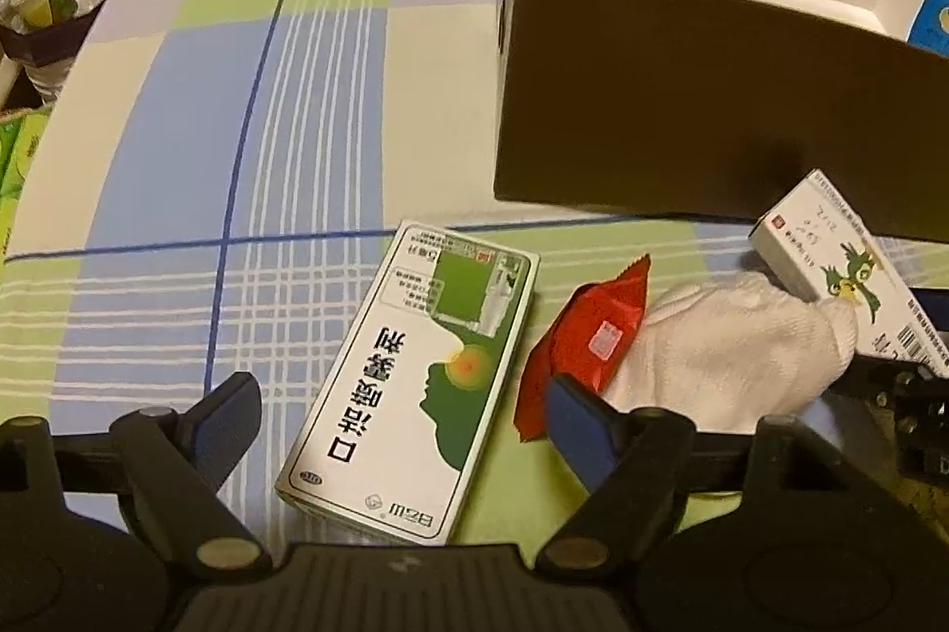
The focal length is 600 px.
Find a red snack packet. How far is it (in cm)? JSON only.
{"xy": [586, 342], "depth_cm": 18.7}
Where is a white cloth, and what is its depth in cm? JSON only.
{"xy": [732, 353], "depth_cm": 17.3}
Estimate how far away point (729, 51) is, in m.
0.18
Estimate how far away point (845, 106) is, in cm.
18.5
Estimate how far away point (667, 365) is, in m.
0.18
